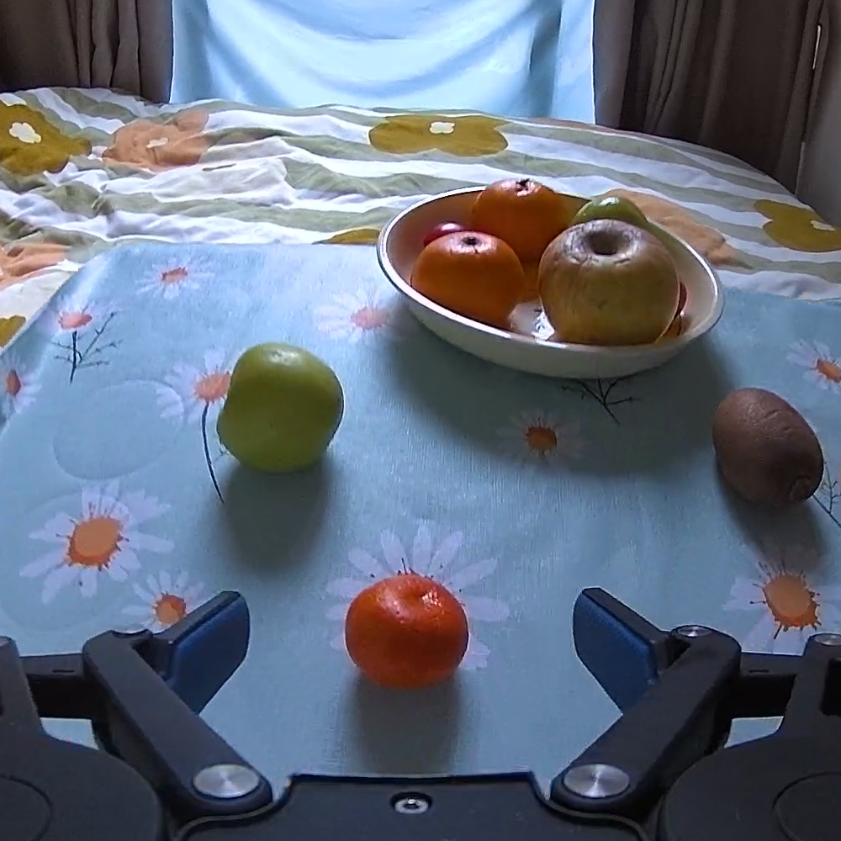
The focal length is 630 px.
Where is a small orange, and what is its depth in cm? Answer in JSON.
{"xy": [404, 625], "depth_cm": 18.1}
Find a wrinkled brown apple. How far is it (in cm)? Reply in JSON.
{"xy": [605, 276], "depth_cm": 27.2}
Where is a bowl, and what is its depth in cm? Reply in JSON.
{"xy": [526, 347], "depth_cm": 27.5}
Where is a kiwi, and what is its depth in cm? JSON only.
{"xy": [769, 454], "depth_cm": 23.5}
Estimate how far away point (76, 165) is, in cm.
100.1
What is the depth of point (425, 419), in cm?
28.8
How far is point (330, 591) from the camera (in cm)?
22.4
